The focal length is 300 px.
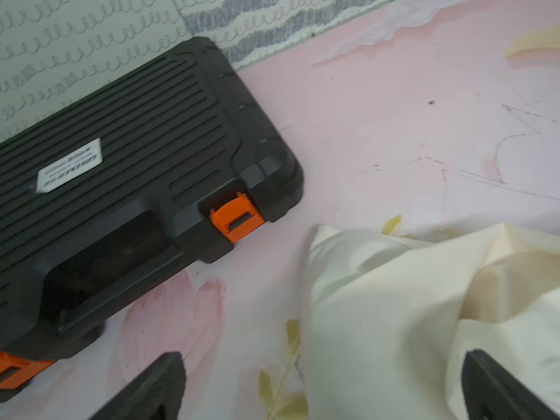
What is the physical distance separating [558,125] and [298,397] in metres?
0.35

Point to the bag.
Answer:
[500, 308]

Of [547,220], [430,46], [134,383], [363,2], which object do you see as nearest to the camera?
[134,383]

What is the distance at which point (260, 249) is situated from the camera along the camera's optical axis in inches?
12.54

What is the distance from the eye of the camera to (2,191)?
36.9 cm

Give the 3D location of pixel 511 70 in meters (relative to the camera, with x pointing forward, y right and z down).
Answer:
(0.317, 0.279, -0.158)

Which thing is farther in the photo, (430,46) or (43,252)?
(430,46)

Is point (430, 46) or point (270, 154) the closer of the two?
point (270, 154)

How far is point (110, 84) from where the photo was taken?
1.367 ft

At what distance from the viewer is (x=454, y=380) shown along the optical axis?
155 mm

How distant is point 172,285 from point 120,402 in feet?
0.86

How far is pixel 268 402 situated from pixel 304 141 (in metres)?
0.26

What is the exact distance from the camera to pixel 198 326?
30.1 cm

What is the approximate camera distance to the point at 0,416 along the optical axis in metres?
0.33

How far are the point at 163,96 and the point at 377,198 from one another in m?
0.27

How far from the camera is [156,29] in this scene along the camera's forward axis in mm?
453

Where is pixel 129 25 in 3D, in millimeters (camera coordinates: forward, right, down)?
(441, -204, -241)

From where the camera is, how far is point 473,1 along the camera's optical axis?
0.39m
